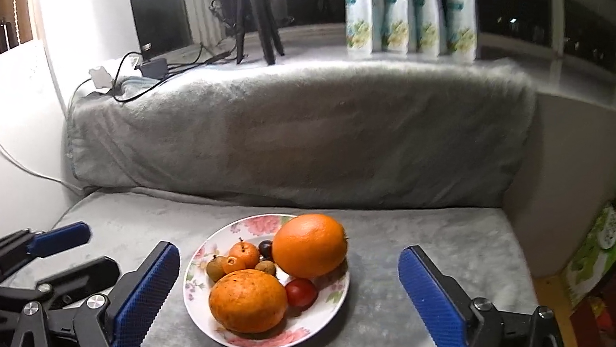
**Is the width of the large orange located at (x=310, y=245) under 10 centimetres? Return a boolean.**
true

**Considering only the image's vertical axis, to reach the tomato located at (x=301, y=292), which way does the white floral plate located at (x=253, y=229) need to move?**
down

**Camera directions only: what left/right, up/down and forward/back move takes the tomato located at (x=301, y=292) to the large orange located at (x=310, y=245)? Measure in cm.**
right: 0.8 centimetres, up: 5.1 centimetres and back: 0.5 centimetres

